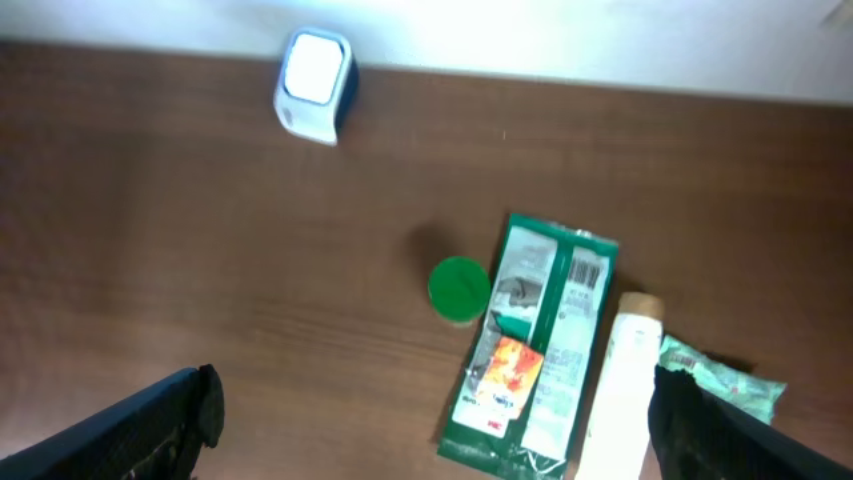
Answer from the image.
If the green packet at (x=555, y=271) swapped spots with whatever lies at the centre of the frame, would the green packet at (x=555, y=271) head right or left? left
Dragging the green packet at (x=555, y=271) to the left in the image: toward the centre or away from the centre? toward the centre
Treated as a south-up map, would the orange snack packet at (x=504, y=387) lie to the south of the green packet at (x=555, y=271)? no
